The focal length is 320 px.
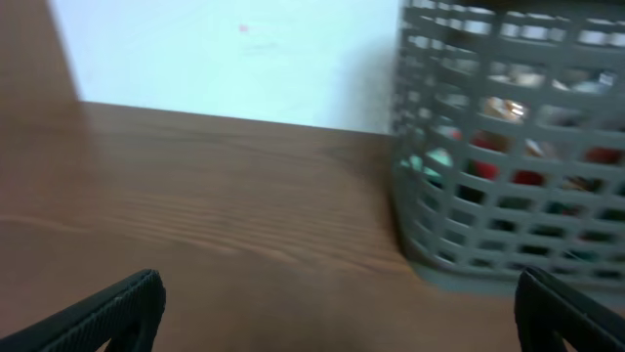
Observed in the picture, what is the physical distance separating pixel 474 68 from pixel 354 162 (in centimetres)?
32.7

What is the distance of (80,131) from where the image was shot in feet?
1.75

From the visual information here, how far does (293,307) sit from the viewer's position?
0.28 m

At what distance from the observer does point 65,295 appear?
27.1 centimetres

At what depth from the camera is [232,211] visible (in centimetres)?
38.3

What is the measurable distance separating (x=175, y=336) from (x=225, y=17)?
495 millimetres

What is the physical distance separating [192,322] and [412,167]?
0.23 m

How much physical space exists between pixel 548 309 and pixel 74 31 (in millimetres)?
769

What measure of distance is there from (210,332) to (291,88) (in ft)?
1.46

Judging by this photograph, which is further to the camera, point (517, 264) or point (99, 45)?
point (99, 45)

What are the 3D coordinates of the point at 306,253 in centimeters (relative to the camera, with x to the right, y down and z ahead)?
(-0.9, 8.1, 33.4)

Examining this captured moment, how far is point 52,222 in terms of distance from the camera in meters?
0.34

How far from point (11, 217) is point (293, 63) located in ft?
1.46

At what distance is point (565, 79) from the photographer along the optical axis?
176 millimetres

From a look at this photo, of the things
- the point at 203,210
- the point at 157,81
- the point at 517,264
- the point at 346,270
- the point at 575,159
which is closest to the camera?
the point at 575,159

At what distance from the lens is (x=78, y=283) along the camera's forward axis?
0.28 metres

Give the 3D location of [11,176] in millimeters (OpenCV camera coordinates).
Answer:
(-397, 0, 411)

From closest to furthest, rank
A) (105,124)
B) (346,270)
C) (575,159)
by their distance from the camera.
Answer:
(575,159) → (346,270) → (105,124)

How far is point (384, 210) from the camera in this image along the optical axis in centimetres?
40.8

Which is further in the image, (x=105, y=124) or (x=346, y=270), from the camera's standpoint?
(x=105, y=124)

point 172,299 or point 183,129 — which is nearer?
point 172,299

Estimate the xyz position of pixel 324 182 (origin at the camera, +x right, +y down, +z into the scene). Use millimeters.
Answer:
(14, 8, 454)

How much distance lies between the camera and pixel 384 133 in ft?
2.02
